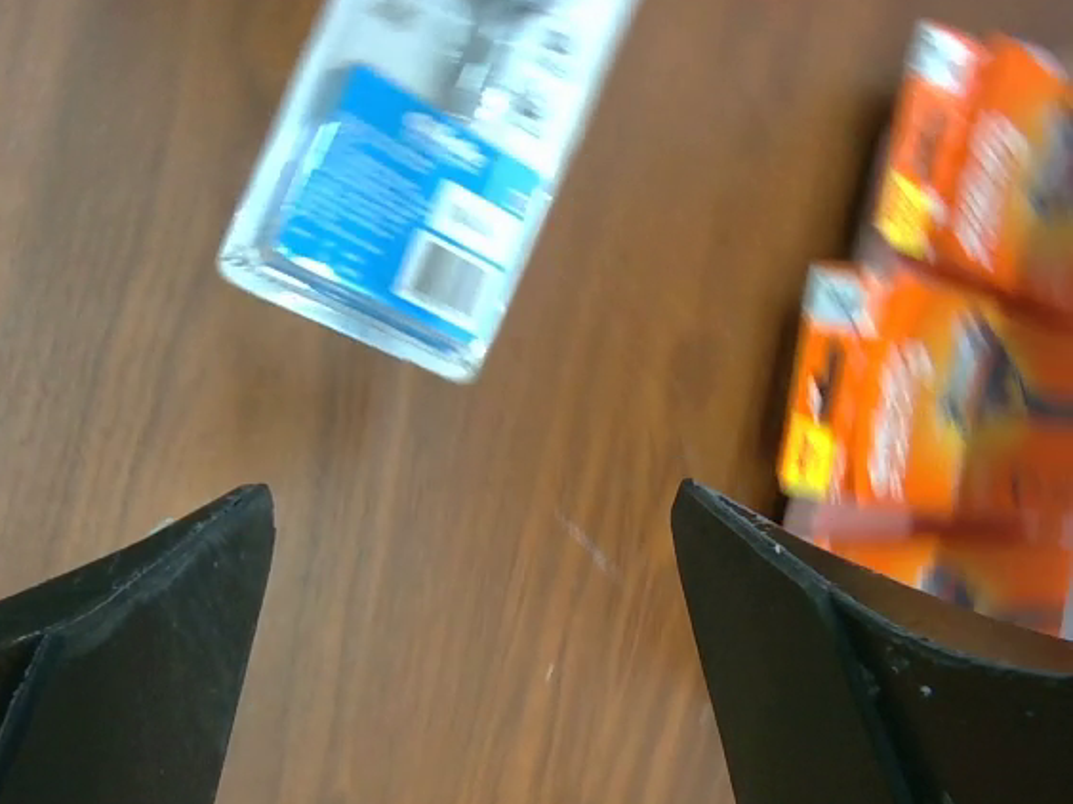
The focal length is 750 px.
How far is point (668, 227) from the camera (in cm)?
33.0
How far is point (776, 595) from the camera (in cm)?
10.0
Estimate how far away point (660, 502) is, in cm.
34.5
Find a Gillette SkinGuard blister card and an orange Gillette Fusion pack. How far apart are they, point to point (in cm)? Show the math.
Gillette SkinGuard blister card: pixel (427, 132), depth: about 25.7 cm
Orange Gillette Fusion pack: pixel (931, 397), depth: about 33.5 cm
Offset in the image plane: about 23.9 cm
Depth offset = 33.5 - 25.7 = 7.8 cm
Distance = sqrt(offset in the image plane^2 + depth offset^2) = sqrt(23.9^2 + 7.8^2) = 25.1 cm
